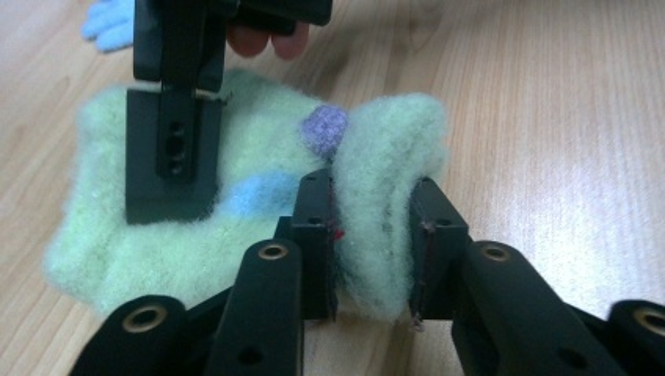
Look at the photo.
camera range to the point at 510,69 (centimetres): 14.6
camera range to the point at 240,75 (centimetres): 11.6
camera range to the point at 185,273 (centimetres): 8.8
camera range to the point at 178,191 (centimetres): 8.6
